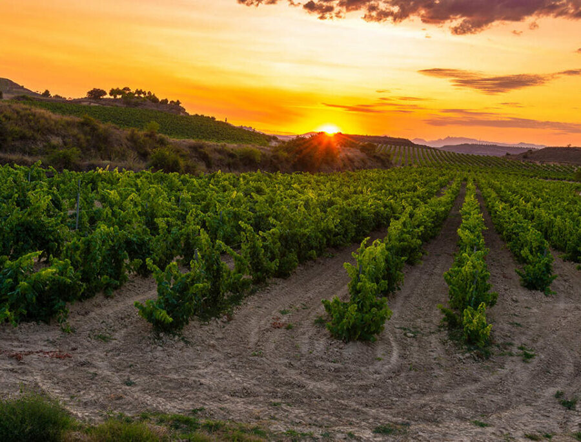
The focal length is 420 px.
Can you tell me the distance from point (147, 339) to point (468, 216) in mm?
15482

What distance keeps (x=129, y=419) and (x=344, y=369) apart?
12.5 feet

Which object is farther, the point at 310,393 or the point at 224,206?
the point at 224,206

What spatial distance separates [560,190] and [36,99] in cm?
7923

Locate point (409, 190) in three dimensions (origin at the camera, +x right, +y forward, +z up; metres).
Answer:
(9.71, 34.44, 2.50)

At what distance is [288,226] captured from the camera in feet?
44.2

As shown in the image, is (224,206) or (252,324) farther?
(224,206)

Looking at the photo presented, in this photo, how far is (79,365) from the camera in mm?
6828

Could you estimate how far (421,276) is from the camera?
45.8 feet

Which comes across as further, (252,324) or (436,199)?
(436,199)

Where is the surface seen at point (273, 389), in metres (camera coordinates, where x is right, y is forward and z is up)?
(-0.28, 6.82, -2.73)

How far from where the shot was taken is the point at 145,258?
11070 mm

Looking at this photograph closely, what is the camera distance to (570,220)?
20.8m

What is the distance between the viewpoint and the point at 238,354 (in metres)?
8.00

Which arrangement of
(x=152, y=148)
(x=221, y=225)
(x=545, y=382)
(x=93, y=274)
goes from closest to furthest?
(x=545, y=382) < (x=93, y=274) < (x=221, y=225) < (x=152, y=148)

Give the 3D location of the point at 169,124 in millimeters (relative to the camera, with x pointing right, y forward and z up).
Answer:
(-22183, 77438, 17687)

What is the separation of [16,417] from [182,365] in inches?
115

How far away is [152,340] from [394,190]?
25.0m

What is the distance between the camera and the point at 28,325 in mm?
7891

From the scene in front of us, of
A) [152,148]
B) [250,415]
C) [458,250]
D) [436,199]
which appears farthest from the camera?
[152,148]

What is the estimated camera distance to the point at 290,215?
13.6 meters

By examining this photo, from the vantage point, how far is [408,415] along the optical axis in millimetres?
6309

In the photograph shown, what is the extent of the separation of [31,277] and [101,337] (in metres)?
1.66
